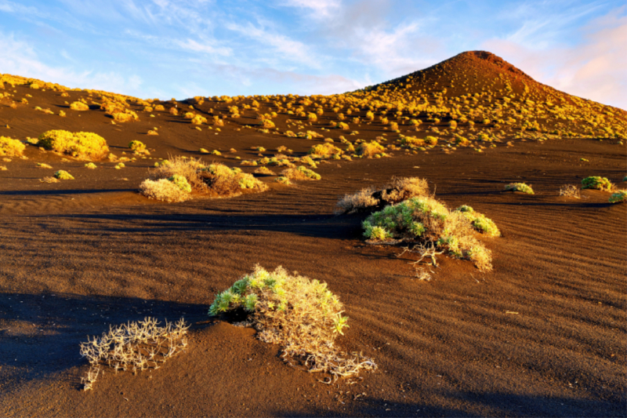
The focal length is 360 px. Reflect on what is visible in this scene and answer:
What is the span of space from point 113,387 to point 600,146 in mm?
34068

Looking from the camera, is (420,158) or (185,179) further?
(420,158)

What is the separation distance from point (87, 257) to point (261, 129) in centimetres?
3200

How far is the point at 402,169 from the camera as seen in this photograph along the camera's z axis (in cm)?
1786

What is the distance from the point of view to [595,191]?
11195 mm

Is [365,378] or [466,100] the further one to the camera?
[466,100]

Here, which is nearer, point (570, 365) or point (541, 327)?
point (570, 365)

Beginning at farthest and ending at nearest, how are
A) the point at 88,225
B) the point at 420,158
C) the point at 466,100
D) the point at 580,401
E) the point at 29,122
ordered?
the point at 466,100
the point at 29,122
the point at 420,158
the point at 88,225
the point at 580,401

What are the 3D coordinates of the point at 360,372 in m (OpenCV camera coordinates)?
(0.39, 1.33, 2.92)

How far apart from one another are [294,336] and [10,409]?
2.02 metres

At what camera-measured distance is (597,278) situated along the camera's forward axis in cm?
520

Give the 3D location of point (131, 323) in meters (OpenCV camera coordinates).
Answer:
(-1.84, 1.16, 3.62)

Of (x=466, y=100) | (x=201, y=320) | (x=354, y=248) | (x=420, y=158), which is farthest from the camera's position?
(x=466, y=100)

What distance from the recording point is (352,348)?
3.26m

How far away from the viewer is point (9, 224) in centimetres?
823

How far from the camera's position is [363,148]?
2634 centimetres

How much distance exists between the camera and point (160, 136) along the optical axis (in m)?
30.2

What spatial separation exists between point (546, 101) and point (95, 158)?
215ft

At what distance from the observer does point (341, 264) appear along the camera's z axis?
5.50 meters

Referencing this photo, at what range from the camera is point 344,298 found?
173 inches

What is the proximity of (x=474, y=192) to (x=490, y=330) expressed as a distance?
8.72 meters

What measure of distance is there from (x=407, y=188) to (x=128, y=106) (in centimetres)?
4333

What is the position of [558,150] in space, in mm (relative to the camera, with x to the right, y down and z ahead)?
(16626, -3990, 24281)
